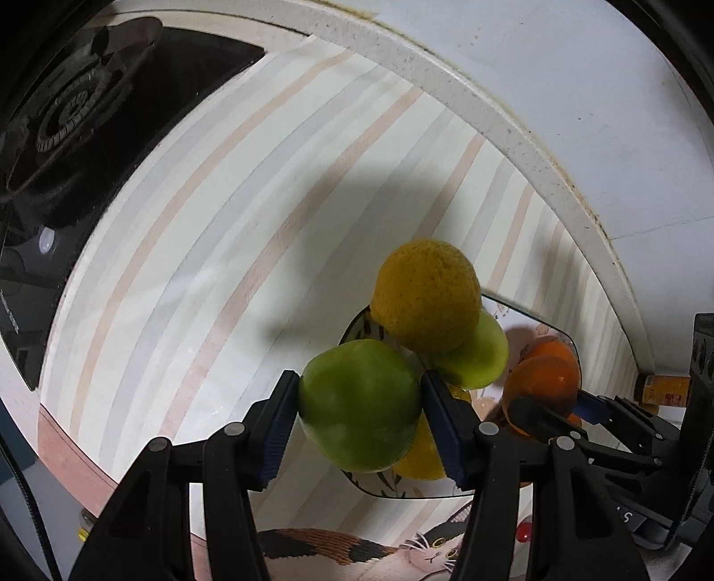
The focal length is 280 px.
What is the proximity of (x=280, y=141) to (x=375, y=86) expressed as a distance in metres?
0.099

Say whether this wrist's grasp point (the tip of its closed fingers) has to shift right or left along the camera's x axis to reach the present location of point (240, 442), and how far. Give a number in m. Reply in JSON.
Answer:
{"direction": "left", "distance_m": 0.034}

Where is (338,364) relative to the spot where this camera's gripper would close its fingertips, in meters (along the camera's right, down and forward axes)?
(-0.007, -0.013, -0.035)

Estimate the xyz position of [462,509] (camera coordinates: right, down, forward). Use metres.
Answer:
(0.098, 0.193, 0.190)

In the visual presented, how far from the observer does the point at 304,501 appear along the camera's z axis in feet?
0.531

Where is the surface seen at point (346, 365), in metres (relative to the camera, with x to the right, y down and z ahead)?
(-0.004, 0.022, 0.095)

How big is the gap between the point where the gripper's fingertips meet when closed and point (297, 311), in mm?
59

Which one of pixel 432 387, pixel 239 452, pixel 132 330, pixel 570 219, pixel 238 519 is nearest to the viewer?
pixel 238 519

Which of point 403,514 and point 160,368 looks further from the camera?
point 403,514

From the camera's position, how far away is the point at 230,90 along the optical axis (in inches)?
6.07

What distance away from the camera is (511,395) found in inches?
5.64

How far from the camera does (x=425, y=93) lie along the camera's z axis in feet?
0.619

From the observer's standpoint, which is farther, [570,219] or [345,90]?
[570,219]

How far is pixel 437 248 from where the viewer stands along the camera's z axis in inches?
3.95

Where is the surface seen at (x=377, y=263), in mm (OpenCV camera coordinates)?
(12, -26, 177)

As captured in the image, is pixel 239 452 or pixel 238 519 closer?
pixel 238 519

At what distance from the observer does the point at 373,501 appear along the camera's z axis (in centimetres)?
17.3

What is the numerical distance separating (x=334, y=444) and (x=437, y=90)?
28.3cm

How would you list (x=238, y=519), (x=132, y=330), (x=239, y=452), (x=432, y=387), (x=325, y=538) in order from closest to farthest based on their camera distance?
1. (x=238, y=519)
2. (x=239, y=452)
3. (x=432, y=387)
4. (x=132, y=330)
5. (x=325, y=538)

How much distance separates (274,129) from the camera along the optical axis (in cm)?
16.3

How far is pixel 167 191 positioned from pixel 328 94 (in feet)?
0.470

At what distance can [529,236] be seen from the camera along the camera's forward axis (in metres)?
0.206

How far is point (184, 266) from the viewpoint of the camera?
15.0 centimetres

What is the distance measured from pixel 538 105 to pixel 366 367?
0.263 metres

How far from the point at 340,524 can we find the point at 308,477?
5.9 cm

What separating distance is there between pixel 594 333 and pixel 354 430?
0.309m

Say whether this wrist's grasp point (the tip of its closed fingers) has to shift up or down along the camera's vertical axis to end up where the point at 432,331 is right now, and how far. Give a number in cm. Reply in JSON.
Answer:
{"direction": "up", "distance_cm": 2.4}
